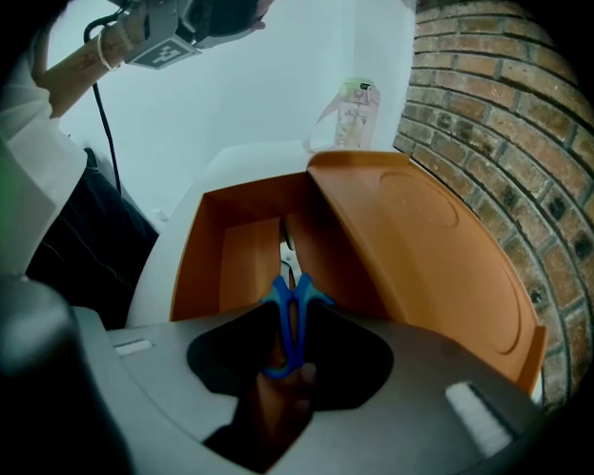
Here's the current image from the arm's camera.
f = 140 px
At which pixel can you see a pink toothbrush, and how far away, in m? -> I can't see the pink toothbrush here.
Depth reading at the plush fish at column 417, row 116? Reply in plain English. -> The camera can't see the plush fish from here.
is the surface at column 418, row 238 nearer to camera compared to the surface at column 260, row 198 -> yes
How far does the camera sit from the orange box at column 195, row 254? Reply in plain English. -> Somewhere near 0.099 meters.
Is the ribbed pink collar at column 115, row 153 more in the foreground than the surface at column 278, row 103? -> This image doesn't seem to have a ribbed pink collar in it.
